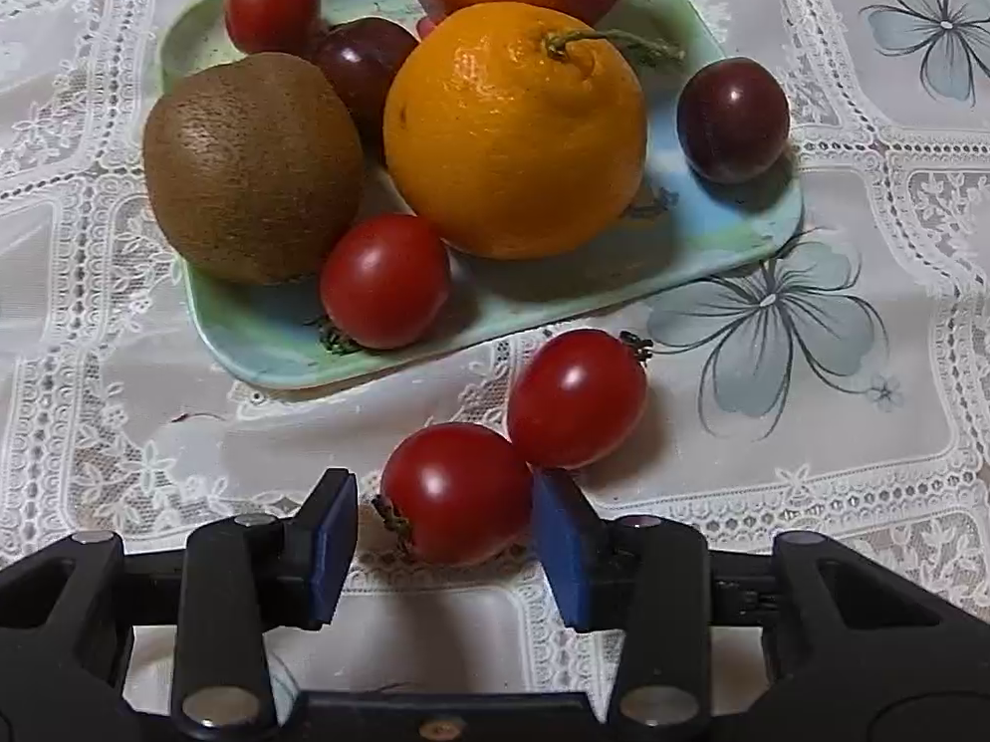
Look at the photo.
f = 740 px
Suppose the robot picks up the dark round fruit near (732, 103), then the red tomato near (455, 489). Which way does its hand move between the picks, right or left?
Left.
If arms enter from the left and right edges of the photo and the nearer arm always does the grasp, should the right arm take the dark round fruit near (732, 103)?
Yes.
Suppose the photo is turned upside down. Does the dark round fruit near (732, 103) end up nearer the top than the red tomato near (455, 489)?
No.
